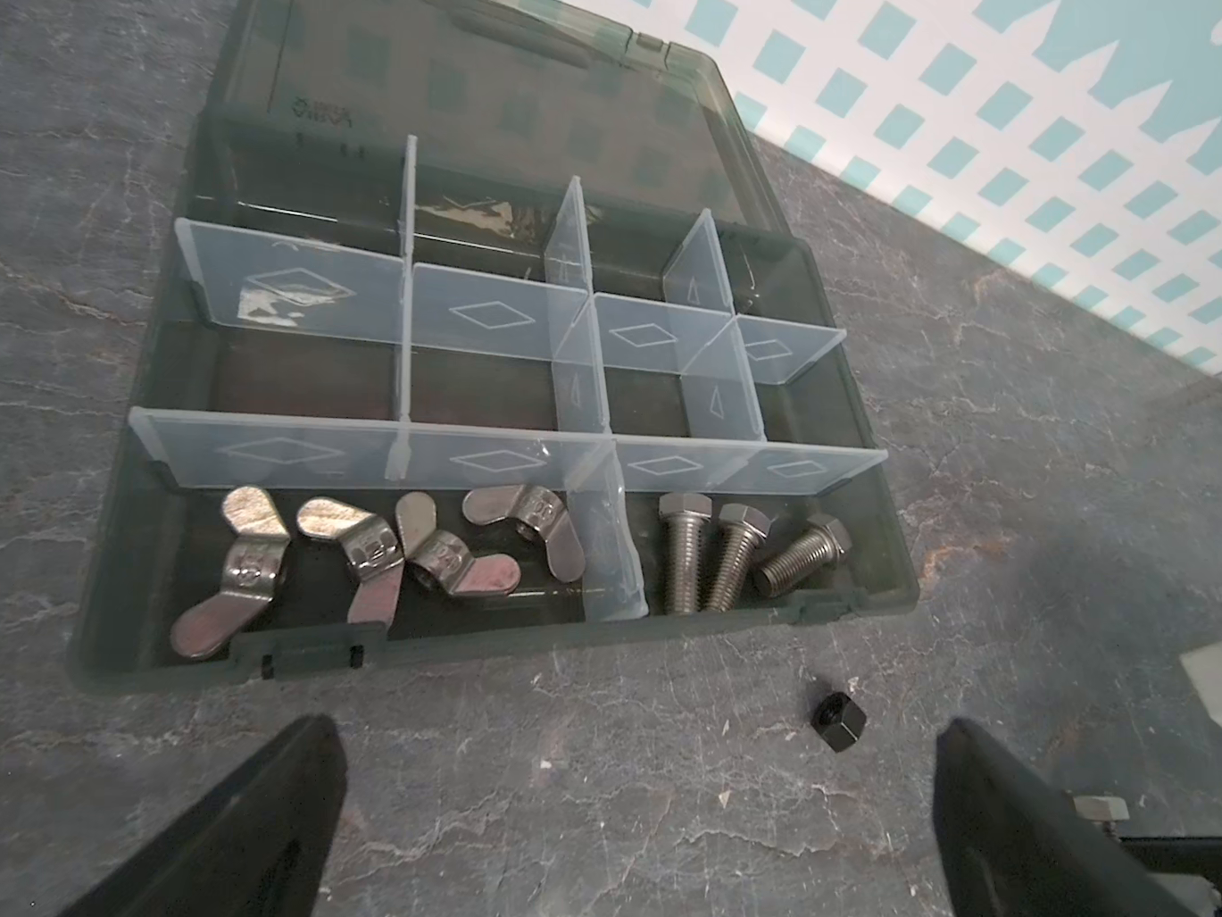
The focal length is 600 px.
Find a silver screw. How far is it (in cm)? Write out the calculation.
Location: (824, 546)
Edges: (764, 596), (841, 523)
Size in pixels = √((841 - 764)² + (596 - 523)²) = 106 px
Physical size ≈ 5.2 cm
Depth = focal length × physical size / size in pixels = 600 × 5.2 / 106 = 29.4 cm
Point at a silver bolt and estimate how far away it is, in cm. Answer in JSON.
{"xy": [686, 508], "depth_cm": 26.4}
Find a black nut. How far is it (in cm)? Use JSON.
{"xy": [842, 720], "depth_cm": 25.8}
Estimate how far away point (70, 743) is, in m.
0.175
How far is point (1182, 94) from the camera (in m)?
0.462
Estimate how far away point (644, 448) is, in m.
0.236
